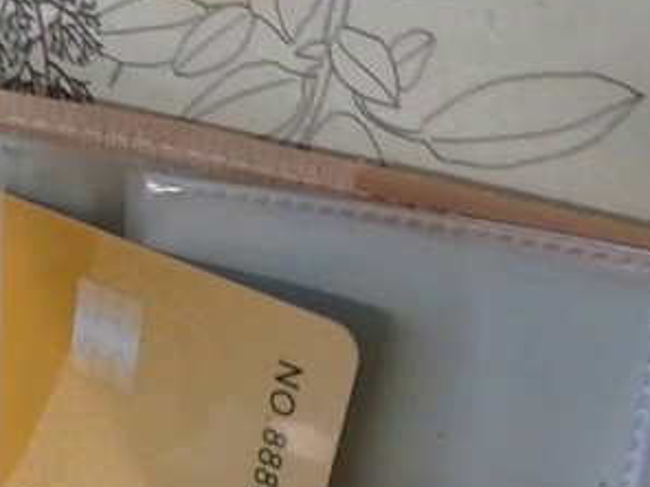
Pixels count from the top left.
The scene depth at the point at (x=409, y=479) is 3.5 inches.
From the viewpoint of this photo, the point at (x=279, y=202) is 3.6 inches away.
The point at (x=137, y=343) appears at a camera distance of 3.6 inches.
The camera's distance to the point at (x=604, y=314) comes out to 3.2 inches.
The point at (x=12, y=466) is at a depth of 4.0 inches.
